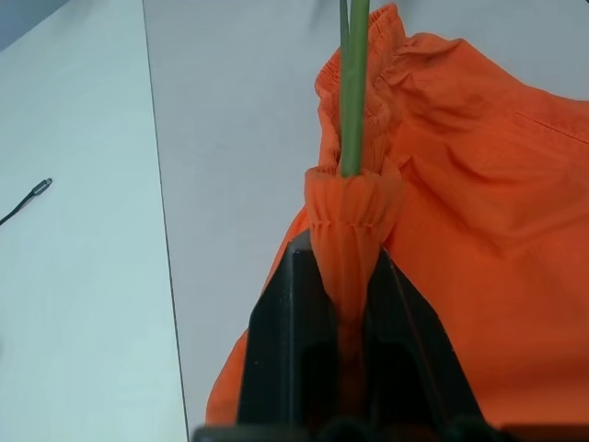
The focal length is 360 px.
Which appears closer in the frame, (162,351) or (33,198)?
(162,351)

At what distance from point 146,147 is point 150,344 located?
20.5cm

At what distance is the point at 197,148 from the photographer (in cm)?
35.4

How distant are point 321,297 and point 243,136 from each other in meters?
0.291

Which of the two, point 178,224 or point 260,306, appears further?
point 178,224

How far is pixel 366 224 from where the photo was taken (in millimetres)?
66

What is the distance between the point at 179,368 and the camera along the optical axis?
11.04 inches

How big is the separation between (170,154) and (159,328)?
0.564 feet

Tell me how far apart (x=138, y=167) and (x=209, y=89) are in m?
0.111

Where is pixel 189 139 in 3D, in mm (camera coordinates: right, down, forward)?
(-107, -83, 363)

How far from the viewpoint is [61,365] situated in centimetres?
34.0

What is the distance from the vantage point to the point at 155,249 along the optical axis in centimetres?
33.4

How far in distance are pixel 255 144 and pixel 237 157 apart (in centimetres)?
2.0

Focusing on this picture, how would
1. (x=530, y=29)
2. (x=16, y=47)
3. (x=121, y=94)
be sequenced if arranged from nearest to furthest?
(x=530, y=29) → (x=121, y=94) → (x=16, y=47)

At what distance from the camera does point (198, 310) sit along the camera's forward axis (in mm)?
291

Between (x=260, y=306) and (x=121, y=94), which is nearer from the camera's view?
(x=260, y=306)

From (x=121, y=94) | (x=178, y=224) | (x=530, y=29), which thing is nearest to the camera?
(x=530, y=29)

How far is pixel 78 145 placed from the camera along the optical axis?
444 mm

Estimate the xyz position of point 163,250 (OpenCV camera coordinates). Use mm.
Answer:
(-121, 25, 330)

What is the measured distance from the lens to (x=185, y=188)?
34.3 cm

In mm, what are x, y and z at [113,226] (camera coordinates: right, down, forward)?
(-187, 4, 370)

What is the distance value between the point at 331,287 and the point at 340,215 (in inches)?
0.51

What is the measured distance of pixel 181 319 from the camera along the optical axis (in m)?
0.295
